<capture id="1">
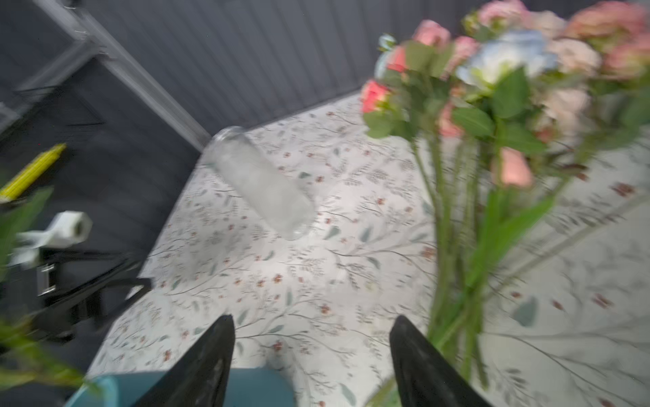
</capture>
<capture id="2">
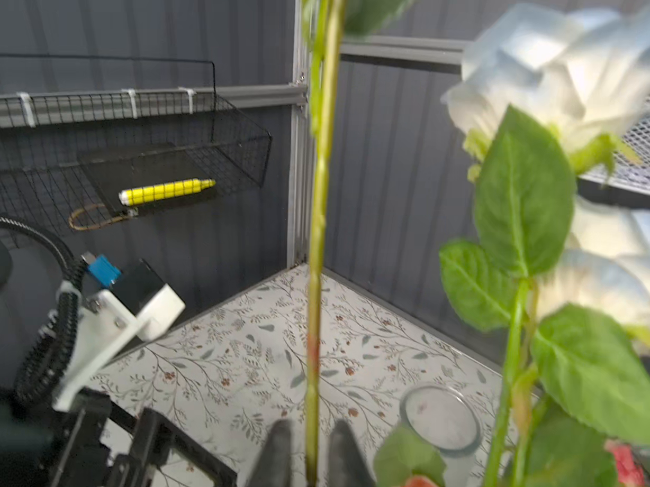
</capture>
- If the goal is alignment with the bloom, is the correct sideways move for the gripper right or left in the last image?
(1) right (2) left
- 1
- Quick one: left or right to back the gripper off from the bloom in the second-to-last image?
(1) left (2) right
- 1
